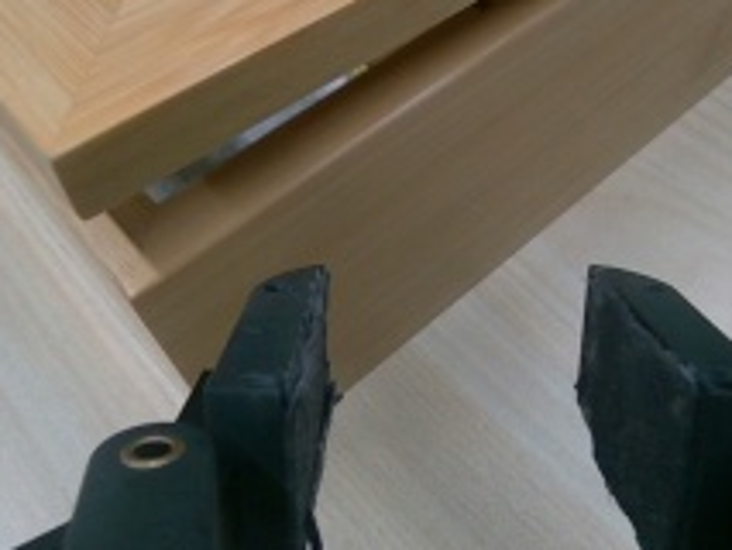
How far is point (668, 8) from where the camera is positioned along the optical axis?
0.16m

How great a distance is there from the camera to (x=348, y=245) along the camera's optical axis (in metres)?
0.14

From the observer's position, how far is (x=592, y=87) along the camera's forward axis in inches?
6.37

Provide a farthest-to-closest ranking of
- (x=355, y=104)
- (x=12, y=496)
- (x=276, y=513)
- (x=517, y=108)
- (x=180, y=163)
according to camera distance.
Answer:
1. (x=12, y=496)
2. (x=517, y=108)
3. (x=355, y=104)
4. (x=180, y=163)
5. (x=276, y=513)

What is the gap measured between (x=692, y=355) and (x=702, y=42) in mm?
144

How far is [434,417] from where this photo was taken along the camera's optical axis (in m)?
0.17

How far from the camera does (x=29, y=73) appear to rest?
3.72 inches

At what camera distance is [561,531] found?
0.506 ft

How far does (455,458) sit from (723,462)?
98mm

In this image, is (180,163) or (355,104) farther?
(355,104)

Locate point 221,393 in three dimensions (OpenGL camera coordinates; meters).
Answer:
(-0.014, -0.011, -0.072)

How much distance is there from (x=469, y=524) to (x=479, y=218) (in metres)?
0.07

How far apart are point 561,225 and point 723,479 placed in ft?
0.43

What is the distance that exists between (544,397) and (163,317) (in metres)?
0.09

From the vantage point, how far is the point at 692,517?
0.07 metres

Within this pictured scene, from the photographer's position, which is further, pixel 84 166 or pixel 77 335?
pixel 77 335

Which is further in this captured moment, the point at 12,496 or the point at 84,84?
the point at 12,496

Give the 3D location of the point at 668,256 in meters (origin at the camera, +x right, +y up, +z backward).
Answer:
(0.077, 0.005, -0.188)

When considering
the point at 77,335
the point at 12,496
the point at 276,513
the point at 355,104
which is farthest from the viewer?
the point at 77,335

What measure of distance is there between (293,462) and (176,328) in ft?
0.17

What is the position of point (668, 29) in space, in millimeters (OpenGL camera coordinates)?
(70, 56, -169)

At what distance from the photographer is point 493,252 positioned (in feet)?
0.60

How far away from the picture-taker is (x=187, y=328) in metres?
0.12
